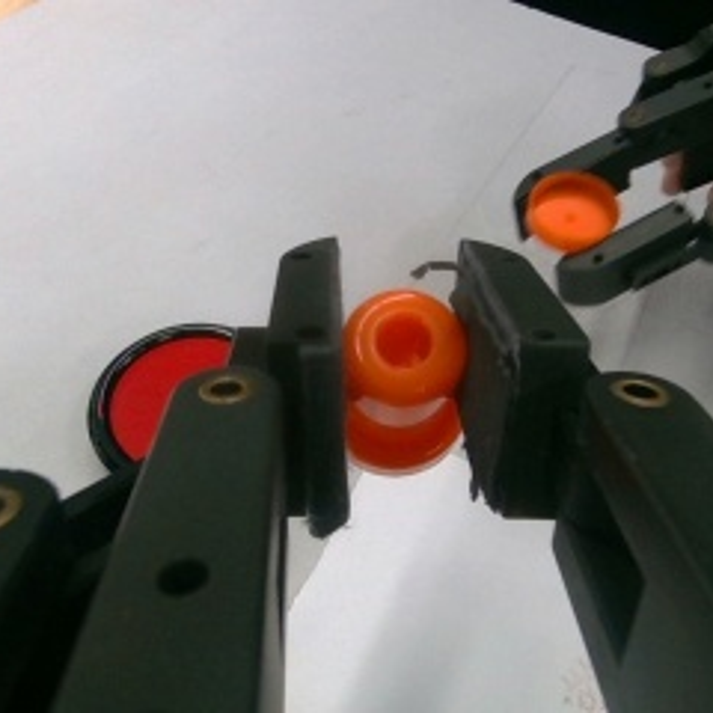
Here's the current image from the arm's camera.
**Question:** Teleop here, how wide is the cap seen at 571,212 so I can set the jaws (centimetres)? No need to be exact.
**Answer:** 3 cm

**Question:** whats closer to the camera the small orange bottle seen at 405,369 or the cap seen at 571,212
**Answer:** The small orange bottle

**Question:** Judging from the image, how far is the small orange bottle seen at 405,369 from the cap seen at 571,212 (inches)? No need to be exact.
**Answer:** 5 in

